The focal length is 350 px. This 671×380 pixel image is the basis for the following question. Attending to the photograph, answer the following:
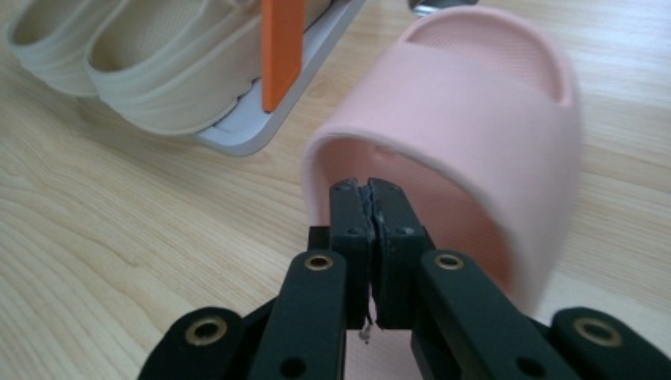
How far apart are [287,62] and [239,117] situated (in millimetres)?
47

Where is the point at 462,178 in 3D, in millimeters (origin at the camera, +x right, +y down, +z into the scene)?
(40, -4, 107)

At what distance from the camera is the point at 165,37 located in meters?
0.23

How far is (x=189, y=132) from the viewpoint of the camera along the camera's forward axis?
21.8 cm

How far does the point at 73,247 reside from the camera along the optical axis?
22.3cm

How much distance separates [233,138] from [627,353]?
0.665ft

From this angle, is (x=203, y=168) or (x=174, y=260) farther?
(x=203, y=168)

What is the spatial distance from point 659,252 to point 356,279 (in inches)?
5.72

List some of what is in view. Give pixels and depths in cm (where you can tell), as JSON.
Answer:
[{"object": "orange post", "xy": [280, 48], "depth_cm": 20.0}, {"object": "beige slippers", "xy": [144, 54]}]

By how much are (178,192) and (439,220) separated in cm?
16.2

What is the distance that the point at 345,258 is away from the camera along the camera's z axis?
7.8 centimetres

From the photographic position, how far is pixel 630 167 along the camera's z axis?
161 mm

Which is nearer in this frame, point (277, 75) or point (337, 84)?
point (277, 75)

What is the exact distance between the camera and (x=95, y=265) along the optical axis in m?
0.21

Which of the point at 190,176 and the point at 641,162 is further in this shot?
the point at 190,176

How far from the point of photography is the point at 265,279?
18.1 centimetres

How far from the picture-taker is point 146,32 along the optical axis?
0.23m

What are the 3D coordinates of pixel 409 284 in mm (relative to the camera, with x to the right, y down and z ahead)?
(17, 21, 78)
